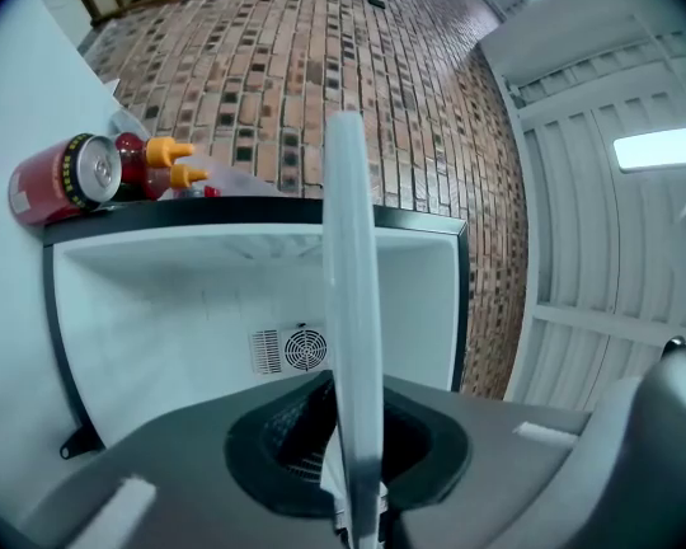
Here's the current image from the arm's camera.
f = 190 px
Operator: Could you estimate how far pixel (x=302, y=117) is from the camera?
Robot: About 0.449 m.
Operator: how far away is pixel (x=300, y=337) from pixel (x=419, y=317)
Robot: About 0.217 m.
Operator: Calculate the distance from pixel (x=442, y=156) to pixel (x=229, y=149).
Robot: About 0.736 m.
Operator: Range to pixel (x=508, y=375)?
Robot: About 1.045 m.
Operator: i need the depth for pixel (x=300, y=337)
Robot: About 0.342 m.
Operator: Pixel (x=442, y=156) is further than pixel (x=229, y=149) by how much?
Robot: About 0.242 m.
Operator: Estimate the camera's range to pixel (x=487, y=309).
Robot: About 0.806 m.
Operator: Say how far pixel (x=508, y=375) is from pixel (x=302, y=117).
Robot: About 1.889 m.
